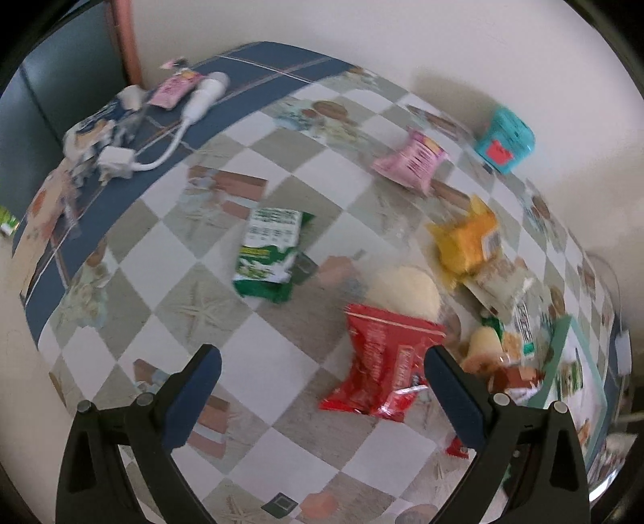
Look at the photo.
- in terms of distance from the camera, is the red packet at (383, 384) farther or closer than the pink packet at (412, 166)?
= closer
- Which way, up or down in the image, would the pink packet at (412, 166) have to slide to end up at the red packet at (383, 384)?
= down
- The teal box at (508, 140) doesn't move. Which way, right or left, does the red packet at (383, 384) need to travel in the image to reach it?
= right
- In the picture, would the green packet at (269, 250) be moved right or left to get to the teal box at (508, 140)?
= right
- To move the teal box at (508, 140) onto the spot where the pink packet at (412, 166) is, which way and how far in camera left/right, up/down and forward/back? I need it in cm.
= left by 18.5, down by 9.0, back by 2.4
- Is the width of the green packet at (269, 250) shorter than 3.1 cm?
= nope
